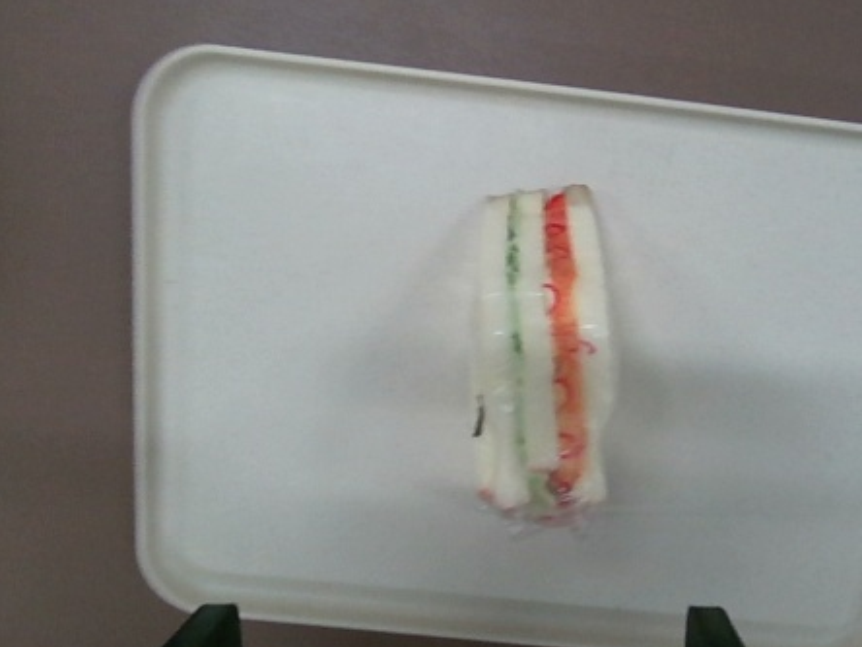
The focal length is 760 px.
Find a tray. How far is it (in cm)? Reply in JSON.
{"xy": [795, 259], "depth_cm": 34.6}
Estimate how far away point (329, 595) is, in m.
0.380
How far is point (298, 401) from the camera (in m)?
0.357
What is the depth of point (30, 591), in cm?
37.8
